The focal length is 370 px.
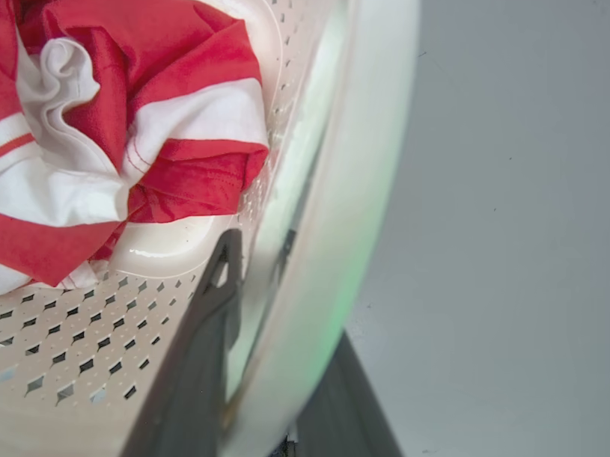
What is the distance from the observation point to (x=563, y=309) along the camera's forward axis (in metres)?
0.44

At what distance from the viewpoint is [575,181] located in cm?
43.6

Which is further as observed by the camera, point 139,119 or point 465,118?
point 465,118

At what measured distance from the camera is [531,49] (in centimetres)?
41.8

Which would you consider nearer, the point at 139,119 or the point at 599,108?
the point at 139,119

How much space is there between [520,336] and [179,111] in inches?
16.89

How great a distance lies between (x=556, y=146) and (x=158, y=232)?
0.43 meters

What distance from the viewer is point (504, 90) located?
16.60 inches

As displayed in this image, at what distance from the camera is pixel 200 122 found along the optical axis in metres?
0.20

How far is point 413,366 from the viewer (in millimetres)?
423

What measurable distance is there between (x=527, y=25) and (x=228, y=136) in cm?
38.6

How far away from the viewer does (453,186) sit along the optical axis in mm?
423

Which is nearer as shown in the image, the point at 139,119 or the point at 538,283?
the point at 139,119

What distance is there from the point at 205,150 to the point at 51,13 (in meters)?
0.10

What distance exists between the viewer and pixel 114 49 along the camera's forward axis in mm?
179

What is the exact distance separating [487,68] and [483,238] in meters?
0.18

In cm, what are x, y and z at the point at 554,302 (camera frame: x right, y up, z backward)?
(26.9, -8.0, -43.8)

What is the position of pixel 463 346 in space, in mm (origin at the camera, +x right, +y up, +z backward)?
(171, -128, -431)

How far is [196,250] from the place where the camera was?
249mm

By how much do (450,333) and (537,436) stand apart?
0.534 ft

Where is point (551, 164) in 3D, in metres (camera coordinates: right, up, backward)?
(0.266, 0.070, -0.434)
